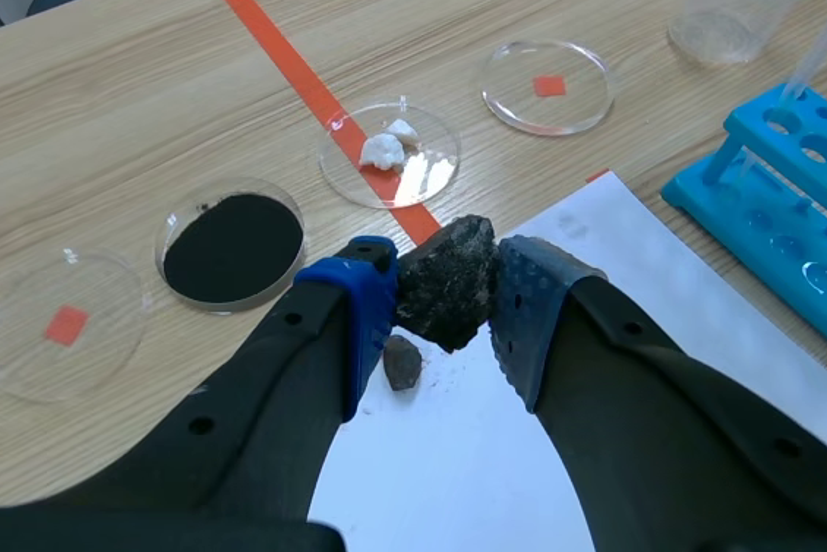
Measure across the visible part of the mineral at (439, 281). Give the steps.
Actual size ≈ 2.4 cm
Edge pixels: (398, 278), (495, 286)
Size in pixels = √((495 - 398)² + (286 - 278)²) = 97 px
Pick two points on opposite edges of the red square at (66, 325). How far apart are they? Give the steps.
Actual size ≈ 2.1 cm
Edge pixels: (57, 343), (75, 308)
Size in pixels = √((75 - 57)² + (343 - 308)²) = 39 px
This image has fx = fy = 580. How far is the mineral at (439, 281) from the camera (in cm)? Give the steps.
Depth = focal length · actual size / size in pixels = 580 · 2.4 / 97 = 14.4 cm
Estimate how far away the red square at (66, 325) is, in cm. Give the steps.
Depth = focal length · actual size / size in pixels = 580 · 2.1 / 39 = 31.2 cm
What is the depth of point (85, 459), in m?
0.28
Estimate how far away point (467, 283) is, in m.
0.14
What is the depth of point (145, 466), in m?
0.07
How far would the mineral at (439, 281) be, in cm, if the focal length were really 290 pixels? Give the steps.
Depth = focal length · actual size / size in pixels = 290 · 2.4 / 97 = 7.2 cm
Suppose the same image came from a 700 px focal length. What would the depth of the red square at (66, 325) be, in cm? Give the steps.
Depth = focal length · actual size / size in pixels = 700 · 2.1 / 39 = 37.7 cm
